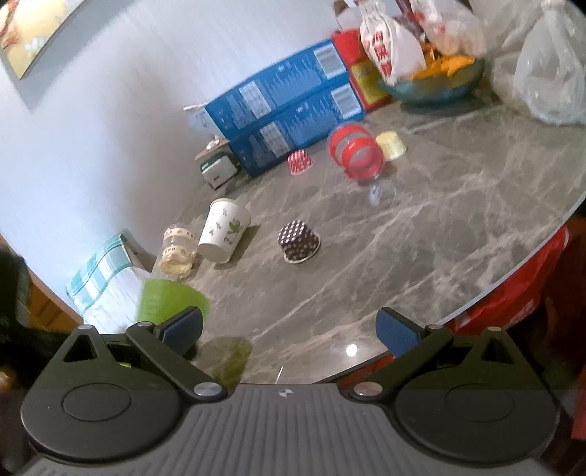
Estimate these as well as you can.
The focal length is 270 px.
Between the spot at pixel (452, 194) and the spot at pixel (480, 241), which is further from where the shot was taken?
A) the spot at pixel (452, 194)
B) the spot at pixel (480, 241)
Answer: A
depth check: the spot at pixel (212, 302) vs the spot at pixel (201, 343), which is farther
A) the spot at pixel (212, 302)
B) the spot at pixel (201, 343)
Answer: A
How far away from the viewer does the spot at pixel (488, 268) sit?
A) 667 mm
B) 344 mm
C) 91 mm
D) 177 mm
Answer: D
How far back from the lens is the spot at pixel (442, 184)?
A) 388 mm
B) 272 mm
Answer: B
